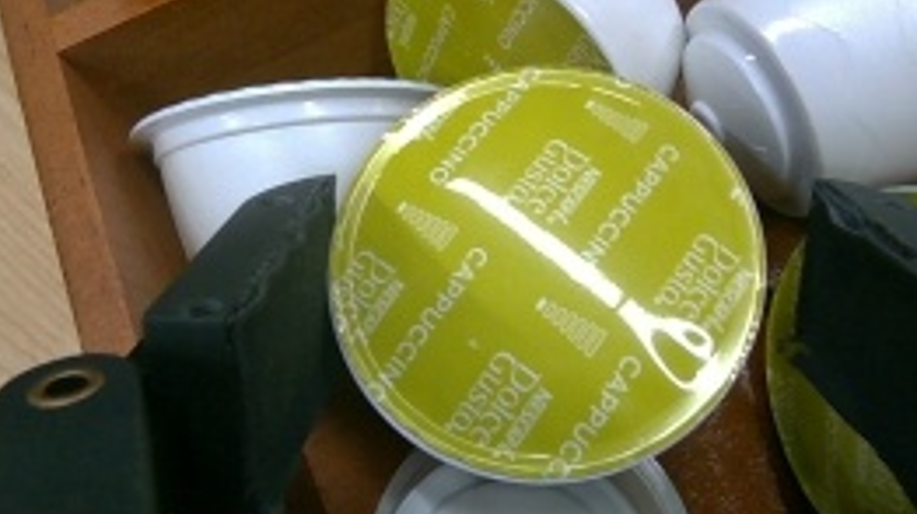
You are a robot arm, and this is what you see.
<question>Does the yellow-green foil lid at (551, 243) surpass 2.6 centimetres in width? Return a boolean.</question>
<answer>True</answer>
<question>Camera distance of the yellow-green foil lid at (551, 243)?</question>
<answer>3.6 inches</answer>
